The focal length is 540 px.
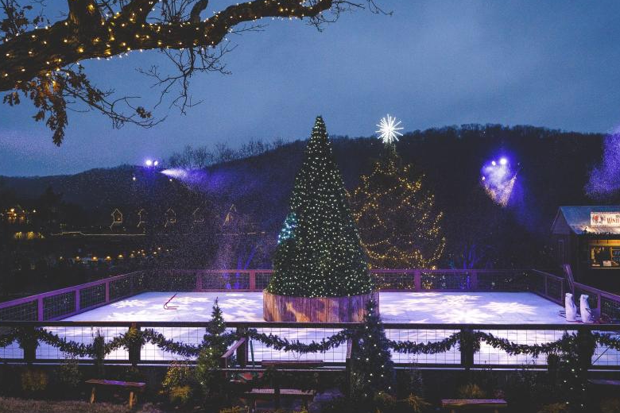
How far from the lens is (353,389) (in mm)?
7923

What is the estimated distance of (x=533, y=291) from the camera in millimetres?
22202

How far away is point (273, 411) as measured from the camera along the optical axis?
7.64 metres

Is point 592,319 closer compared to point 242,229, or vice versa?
point 592,319

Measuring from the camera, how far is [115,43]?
4.64 metres

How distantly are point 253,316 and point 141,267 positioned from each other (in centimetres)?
1326

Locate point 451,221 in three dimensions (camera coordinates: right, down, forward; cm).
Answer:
(971, 101, 3726)

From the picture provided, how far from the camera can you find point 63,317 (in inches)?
659

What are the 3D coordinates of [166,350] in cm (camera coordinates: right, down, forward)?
(-261, 263, 997)

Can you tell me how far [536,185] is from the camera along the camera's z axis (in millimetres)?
43998

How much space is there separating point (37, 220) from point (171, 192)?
48.5 ft

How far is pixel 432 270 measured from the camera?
71.7 ft

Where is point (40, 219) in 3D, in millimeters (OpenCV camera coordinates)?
(-20861, 1018, 42501)

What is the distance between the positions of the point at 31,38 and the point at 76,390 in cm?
729

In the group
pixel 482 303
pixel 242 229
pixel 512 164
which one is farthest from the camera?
pixel 512 164

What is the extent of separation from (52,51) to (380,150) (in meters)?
35.0

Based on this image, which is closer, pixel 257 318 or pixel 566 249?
pixel 257 318

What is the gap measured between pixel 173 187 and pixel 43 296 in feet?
62.7

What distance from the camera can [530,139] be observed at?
49435 mm

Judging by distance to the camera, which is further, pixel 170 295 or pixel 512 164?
pixel 512 164

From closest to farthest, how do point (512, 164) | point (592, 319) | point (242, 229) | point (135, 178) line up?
point (592, 319)
point (242, 229)
point (135, 178)
point (512, 164)

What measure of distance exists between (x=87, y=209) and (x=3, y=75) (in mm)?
52750

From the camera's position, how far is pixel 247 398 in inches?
307
